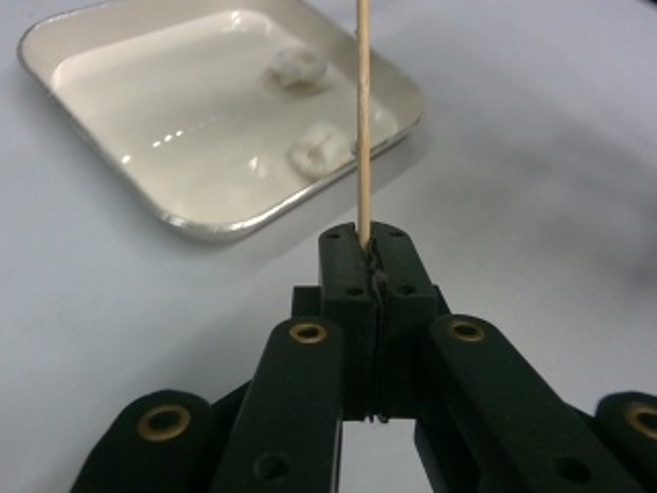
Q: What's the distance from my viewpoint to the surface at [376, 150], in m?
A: About 0.215 m
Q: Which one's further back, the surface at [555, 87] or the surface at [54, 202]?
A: The surface at [555, 87]
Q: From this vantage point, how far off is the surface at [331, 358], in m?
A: About 0.067 m
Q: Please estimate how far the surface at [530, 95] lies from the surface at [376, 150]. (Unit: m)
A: About 0.136 m
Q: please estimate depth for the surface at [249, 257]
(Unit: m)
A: About 0.177 m
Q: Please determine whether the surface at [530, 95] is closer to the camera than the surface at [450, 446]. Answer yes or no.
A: No
